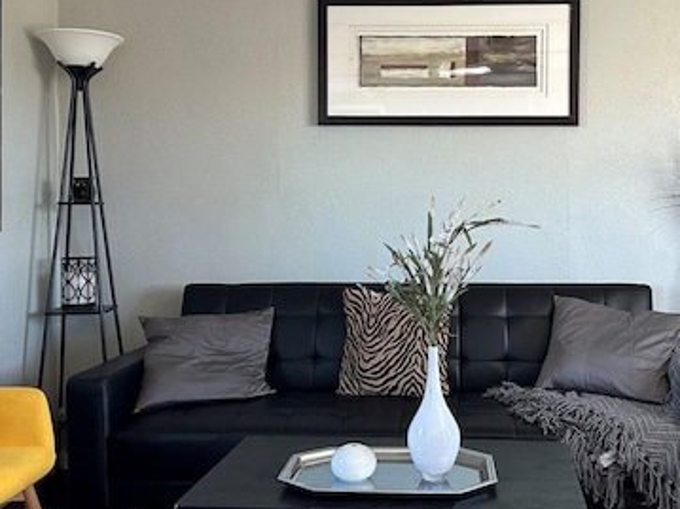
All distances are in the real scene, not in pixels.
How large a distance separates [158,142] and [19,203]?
63 centimetres

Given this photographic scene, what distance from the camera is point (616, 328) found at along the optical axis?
3285 mm

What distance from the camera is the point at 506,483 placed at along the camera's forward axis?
2249 mm

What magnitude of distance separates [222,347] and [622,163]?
1834mm

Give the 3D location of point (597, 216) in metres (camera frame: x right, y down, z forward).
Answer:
(1.11, -0.16, 3.83)

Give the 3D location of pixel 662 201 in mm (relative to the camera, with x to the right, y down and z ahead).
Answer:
(1382, -225, 3778)

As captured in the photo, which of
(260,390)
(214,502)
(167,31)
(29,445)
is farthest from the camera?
(167,31)

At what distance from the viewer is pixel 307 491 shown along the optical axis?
218 cm

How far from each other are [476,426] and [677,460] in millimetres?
642

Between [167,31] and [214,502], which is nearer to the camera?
[214,502]

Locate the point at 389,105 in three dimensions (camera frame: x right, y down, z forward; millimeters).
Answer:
(215, -653, 3913)

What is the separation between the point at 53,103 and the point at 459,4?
6.07 feet

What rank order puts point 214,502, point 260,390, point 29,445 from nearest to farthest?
point 214,502, point 29,445, point 260,390

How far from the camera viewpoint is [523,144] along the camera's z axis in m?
3.85

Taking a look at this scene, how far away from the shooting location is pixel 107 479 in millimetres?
3126

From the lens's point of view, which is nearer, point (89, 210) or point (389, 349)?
point (389, 349)

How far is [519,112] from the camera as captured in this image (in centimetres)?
383

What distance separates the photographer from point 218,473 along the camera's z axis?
2.39 meters

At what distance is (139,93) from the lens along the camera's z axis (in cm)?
410

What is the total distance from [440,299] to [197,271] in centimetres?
200

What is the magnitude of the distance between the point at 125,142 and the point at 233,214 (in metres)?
0.58

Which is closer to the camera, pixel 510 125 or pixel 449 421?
pixel 449 421

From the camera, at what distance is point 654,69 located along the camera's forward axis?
3.75 metres
